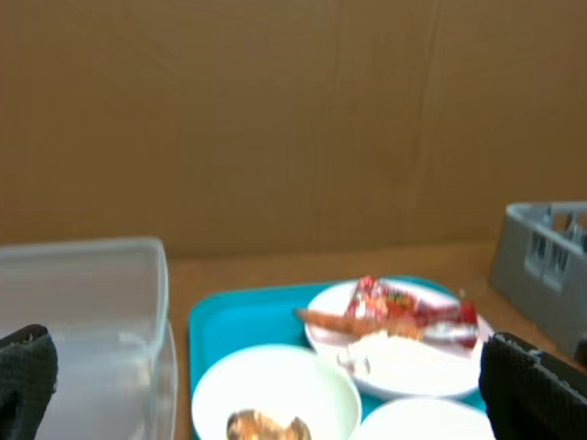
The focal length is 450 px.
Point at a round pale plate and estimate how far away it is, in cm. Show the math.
Location: (276, 380)
Edge pixels: (194, 392), (356, 392)
Span in the image = 356 - 194 = 162 px
Real span: about 11.8 cm
Distance = focal length * real span / span in the image = 450 * 11.8 / 162 = 32.8 cm
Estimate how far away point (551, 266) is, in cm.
47.8
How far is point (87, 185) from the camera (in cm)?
59.3
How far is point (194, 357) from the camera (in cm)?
41.7
